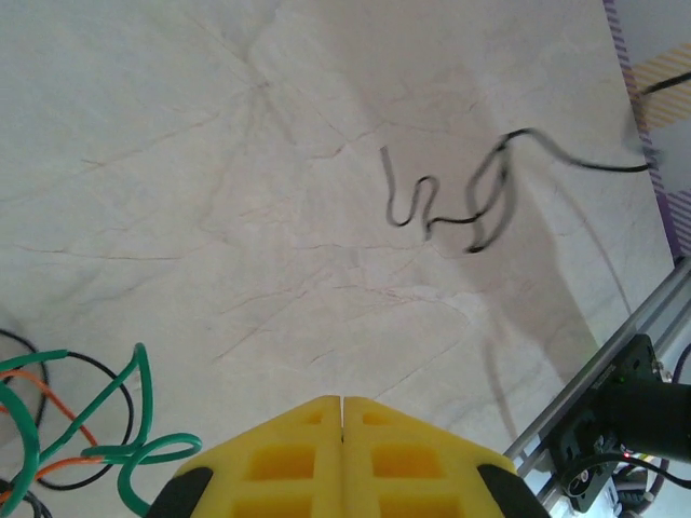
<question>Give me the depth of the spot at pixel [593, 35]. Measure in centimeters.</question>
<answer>46.6 centimeters</answer>
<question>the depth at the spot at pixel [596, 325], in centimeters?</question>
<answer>39.7 centimeters</answer>
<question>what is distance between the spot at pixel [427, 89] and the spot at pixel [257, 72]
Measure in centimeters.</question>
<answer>13.1 centimeters</answer>
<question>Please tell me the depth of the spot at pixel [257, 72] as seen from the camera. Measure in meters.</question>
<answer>0.226 meters</answer>
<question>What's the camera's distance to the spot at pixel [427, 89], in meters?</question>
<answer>0.300 meters</answer>
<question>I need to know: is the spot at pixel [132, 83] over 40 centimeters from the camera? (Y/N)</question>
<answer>N</answer>
